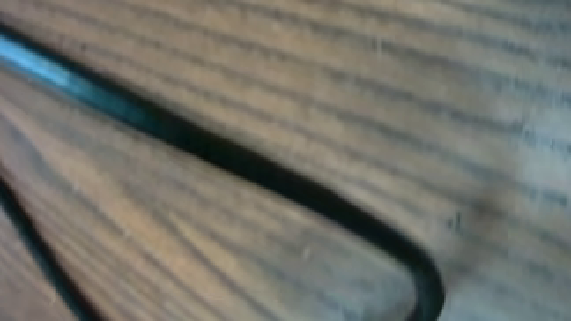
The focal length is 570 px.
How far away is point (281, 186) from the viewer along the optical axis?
0.144 metres

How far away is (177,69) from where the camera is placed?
0.159 metres

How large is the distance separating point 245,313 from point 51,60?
0.097 metres

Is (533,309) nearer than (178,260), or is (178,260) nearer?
(533,309)

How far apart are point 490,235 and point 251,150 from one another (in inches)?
2.50

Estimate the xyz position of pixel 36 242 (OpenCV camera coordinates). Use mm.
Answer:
(-79, 27, 203)

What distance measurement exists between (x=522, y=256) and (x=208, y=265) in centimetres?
8.5

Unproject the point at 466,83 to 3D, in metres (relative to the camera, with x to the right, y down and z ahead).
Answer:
(0.037, -0.016, 0.114)

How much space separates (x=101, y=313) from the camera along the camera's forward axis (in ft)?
0.624

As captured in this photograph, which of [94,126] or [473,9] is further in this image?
[94,126]

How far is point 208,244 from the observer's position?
16.1cm

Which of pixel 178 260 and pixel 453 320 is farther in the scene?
pixel 178 260

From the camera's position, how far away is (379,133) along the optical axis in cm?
12.7

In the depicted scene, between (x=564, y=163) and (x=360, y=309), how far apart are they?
5.9 centimetres

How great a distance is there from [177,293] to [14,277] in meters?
0.074

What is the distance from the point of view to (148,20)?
0.162 metres

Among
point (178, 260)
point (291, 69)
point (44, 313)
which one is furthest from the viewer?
point (44, 313)

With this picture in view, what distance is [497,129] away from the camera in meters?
0.111

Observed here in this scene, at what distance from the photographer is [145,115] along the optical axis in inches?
6.60

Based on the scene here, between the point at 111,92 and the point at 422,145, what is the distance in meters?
0.096

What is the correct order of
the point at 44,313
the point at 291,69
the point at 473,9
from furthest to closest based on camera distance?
1. the point at 44,313
2. the point at 291,69
3. the point at 473,9

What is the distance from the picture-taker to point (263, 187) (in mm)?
147

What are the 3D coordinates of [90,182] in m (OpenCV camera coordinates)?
(-0.057, 0.007, 0.184)
